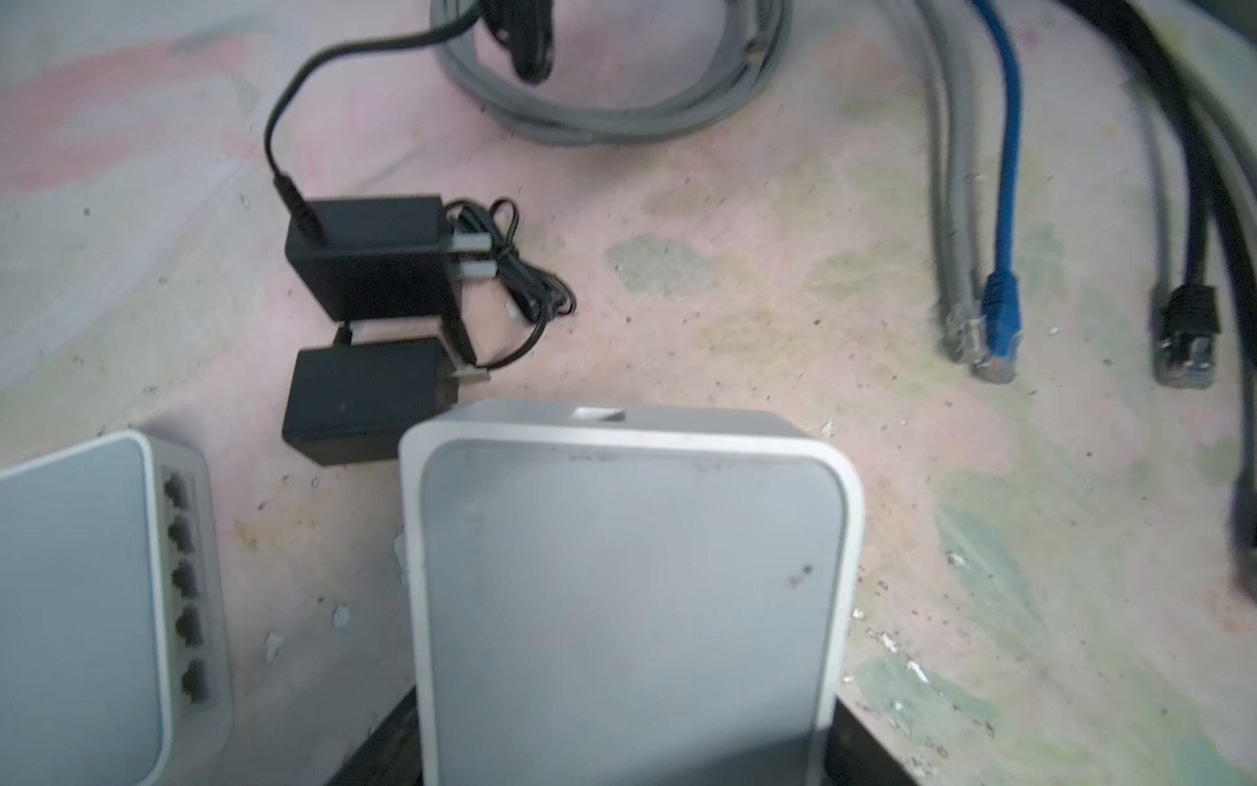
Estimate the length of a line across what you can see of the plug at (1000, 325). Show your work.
Real size ≈ 4.4 cm
Opposite edges: (994, 382), (1006, 270)
Apparent size = sqrt((1006 - 994)^2 + (382 - 270)^2) = 113 px
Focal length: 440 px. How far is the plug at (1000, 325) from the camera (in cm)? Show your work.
Depth = focal length * real size / apparent size = 440 * 4.4 / 113 = 17.1 cm
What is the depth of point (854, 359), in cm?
18.7
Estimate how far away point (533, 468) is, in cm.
6.5
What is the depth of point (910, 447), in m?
0.176
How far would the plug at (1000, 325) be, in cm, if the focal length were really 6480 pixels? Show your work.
Depth = focal length * real size / apparent size = 6480 * 4.4 / 113 = 252.3 cm
